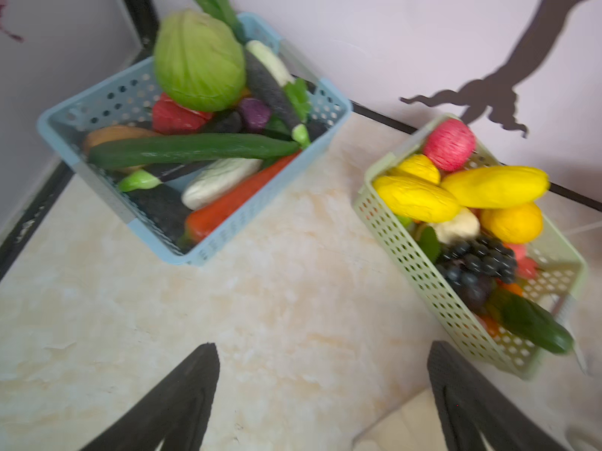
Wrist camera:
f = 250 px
Q1. nearer the camera? pixel 172,391 or pixel 155,374
Reply in plain English.
A1. Pixel 172,391, by the look of it.

Q2. nearer the camera? pixel 48,107 or pixel 560,333
Reply in plain English.
A2. Pixel 560,333, by the look of it.

Q3. nearer the camera? pixel 517,323 or pixel 519,280
Reply in plain English.
A3. Pixel 517,323, by the look of it.

Q4. Camera distance of pixel 182,222? Reply in plain English.
A4. 32.0 cm.

